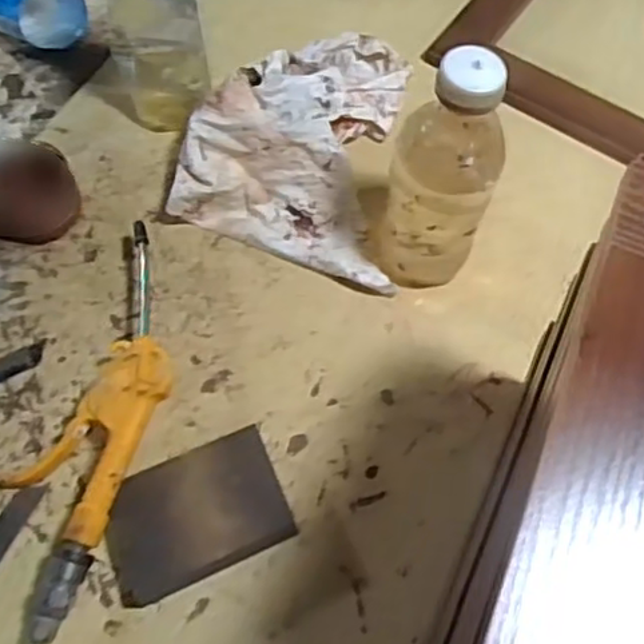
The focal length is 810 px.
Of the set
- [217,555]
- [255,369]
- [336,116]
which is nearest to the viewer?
[217,555]

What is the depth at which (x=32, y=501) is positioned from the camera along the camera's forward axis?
55.2cm

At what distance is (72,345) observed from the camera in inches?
23.58

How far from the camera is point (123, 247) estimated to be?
2.084 feet

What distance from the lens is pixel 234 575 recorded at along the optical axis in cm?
53.3

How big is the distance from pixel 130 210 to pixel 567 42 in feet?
1.421

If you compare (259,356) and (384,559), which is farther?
(259,356)

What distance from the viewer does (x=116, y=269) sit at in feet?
2.063

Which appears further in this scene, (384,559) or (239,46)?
(239,46)

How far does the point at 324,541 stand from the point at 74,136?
0.382m

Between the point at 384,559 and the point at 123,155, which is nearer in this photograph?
the point at 384,559

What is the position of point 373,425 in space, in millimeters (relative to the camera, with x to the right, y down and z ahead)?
(37, 68, 577)

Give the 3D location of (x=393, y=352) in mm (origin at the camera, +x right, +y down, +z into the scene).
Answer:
(53, 19, 603)

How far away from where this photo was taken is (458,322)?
2.009 ft

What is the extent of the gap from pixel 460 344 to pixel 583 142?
8.29 inches

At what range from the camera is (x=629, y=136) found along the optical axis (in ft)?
2.154

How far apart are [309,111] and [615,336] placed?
391mm

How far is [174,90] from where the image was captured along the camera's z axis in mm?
655

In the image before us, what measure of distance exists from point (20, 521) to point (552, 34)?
599 millimetres

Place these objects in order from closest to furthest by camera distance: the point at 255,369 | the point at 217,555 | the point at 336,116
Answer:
the point at 217,555
the point at 255,369
the point at 336,116

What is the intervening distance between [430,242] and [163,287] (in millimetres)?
209

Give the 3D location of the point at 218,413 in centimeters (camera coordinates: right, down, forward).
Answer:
(-6.9, 5.8, 57.8)

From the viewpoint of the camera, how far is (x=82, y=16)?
73.4 cm
